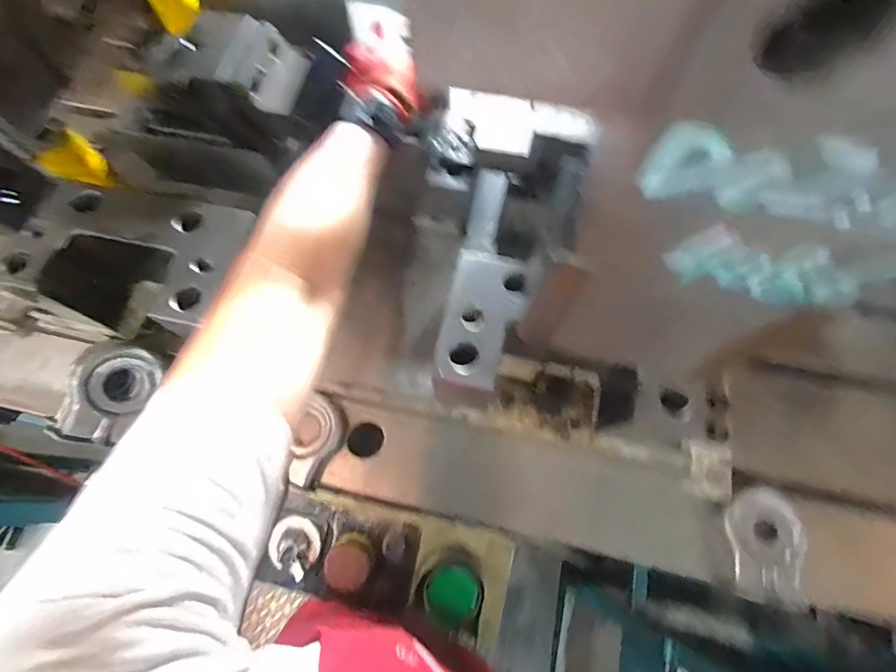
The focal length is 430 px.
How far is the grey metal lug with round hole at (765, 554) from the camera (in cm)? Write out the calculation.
Edges: (759, 486), (782, 605)
Physical span ≈ 14.9 cm
Span in pixels = sqrt((782 - 759)^2 + (605 - 486)^2) = 121 px
Depth = focal length * physical span / span in pixels = 430 * 14.9 / 121 = 53.0 cm
